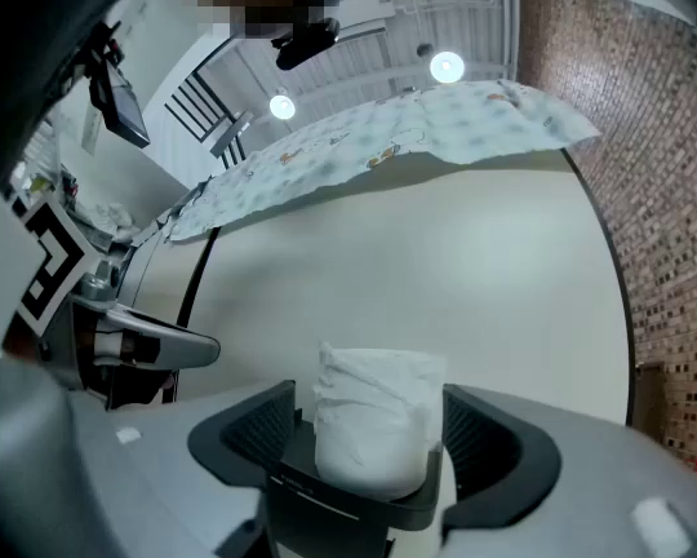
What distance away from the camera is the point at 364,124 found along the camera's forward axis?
0.412 m

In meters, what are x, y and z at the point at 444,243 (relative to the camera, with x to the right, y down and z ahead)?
(0.120, -0.046, 0.226)

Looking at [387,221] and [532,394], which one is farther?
[387,221]

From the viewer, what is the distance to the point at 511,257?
0.589 feet

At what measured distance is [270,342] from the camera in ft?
0.959

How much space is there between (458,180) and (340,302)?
0.838 feet

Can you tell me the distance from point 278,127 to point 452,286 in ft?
14.669

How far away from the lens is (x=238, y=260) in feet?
1.435

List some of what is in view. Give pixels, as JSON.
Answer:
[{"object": "roll", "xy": [372, 408]}]

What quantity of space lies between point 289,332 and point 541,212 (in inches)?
15.30

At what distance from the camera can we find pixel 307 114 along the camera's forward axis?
308.7 cm

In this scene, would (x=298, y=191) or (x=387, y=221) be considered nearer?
(x=387, y=221)

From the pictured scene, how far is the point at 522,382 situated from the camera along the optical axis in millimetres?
131

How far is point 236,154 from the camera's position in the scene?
2.705 meters

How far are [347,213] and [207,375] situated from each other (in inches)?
17.11

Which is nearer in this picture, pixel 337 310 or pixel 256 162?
pixel 337 310

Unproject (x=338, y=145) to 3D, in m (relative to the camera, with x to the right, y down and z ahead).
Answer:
(-0.027, -0.313, 0.410)

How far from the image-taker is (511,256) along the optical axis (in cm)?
18.0
